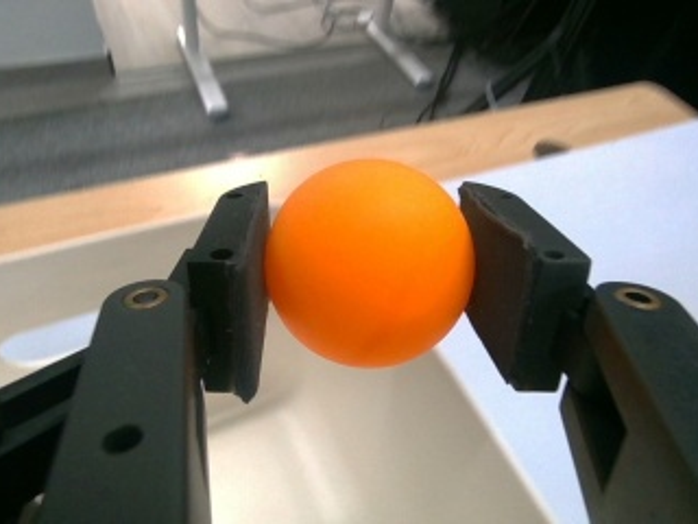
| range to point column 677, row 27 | 51.9 in |
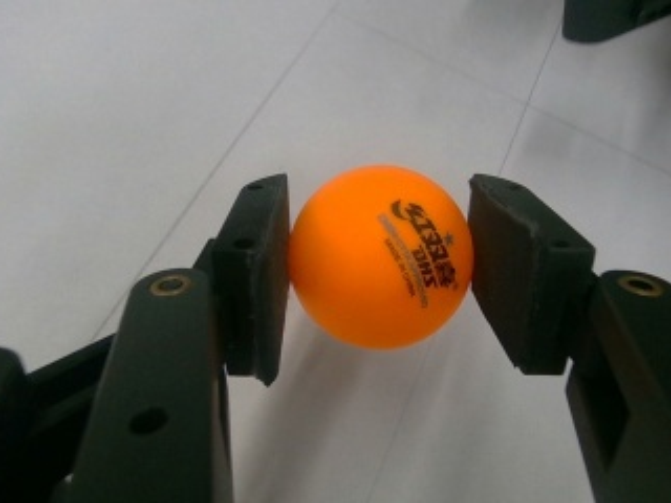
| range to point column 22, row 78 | 6.5 in |
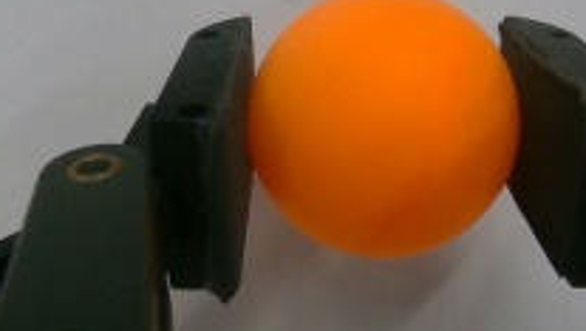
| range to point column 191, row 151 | 3.2 in |
